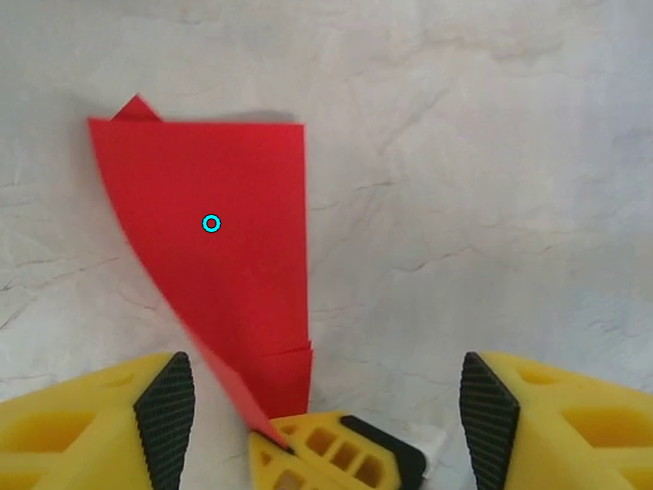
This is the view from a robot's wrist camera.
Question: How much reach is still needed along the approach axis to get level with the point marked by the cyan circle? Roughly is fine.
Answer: 105 mm

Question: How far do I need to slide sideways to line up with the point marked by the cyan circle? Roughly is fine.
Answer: Left by 44 mm

